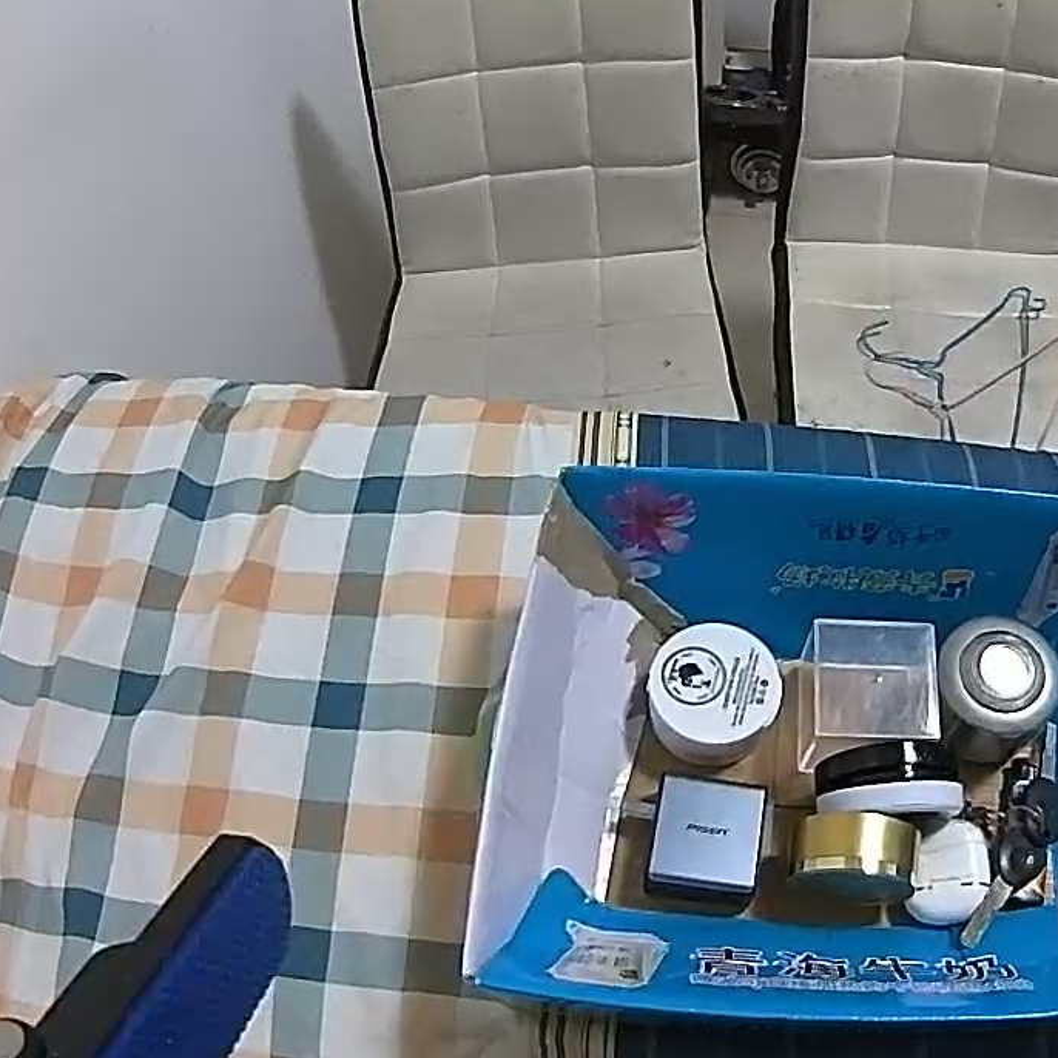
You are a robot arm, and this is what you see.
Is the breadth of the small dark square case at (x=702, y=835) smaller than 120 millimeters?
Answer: yes
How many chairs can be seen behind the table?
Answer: There are two chairs.
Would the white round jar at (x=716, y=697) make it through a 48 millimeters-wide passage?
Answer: no
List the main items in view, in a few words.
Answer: Chairs, wire hangers, checked cloth, blue box, jars, clear container, keys
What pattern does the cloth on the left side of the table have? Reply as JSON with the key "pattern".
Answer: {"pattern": "plaid"}
